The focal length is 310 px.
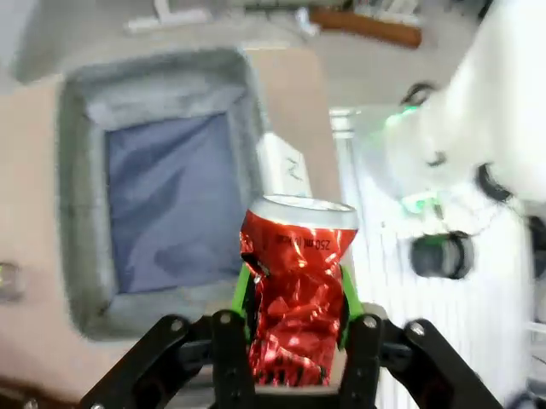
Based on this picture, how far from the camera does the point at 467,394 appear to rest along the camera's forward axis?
2.65 inches

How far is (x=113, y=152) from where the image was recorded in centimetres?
35.4

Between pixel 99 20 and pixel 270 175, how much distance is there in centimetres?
153.3

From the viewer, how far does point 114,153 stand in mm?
354

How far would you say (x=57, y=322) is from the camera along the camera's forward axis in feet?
1.06

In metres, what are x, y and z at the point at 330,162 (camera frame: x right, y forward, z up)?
(0.074, 0.389, 0.060)

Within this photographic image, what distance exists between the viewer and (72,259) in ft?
0.87

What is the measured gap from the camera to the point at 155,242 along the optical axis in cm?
35.0

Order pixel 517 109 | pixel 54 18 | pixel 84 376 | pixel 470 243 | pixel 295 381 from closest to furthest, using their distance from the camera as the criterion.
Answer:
pixel 295 381
pixel 517 109
pixel 84 376
pixel 470 243
pixel 54 18

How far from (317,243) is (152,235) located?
28.0 cm

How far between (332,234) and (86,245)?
0.30 m

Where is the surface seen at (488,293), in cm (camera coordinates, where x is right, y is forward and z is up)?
(46.4, 53.5, -18.2)

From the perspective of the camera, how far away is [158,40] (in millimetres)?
1185

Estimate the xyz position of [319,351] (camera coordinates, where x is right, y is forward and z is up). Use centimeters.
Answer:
(2.0, 12.1, -6.0)

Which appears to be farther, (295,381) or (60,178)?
(60,178)

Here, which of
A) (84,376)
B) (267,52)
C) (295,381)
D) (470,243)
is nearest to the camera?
(295,381)

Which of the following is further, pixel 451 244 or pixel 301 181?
pixel 451 244

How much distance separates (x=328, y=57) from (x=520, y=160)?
4.046 feet

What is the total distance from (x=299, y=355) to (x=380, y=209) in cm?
45.1

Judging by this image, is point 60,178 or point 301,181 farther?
point 301,181

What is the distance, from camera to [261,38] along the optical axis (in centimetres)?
125.5

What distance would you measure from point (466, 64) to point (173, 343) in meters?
0.37

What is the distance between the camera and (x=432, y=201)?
1.622ft
